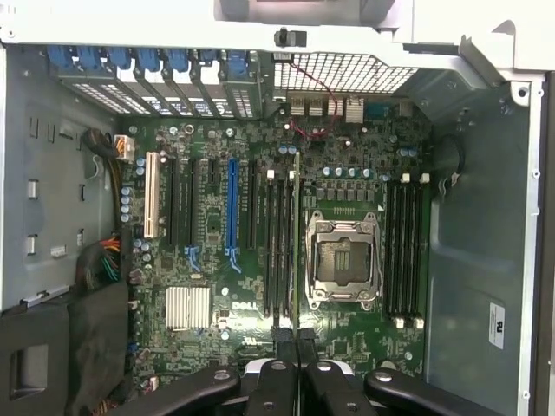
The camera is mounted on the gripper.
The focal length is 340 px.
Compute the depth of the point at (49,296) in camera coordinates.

24.9 centimetres

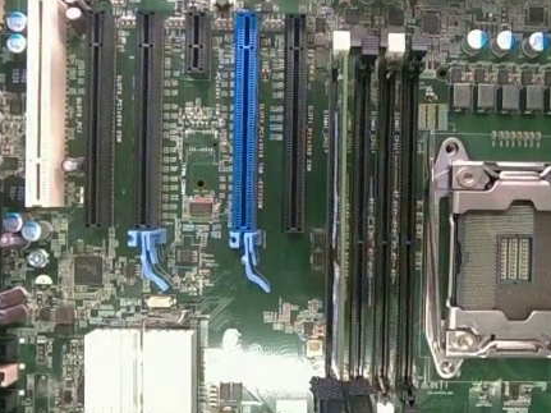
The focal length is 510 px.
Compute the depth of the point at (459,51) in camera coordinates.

21.1 centimetres

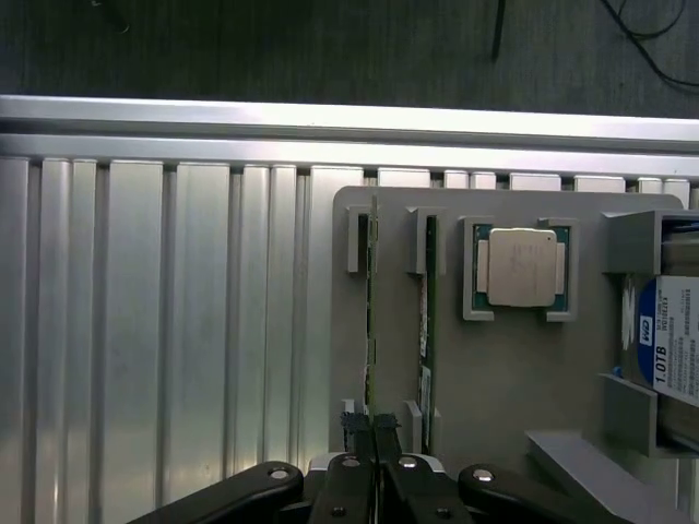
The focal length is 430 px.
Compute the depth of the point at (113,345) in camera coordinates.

25.4 centimetres

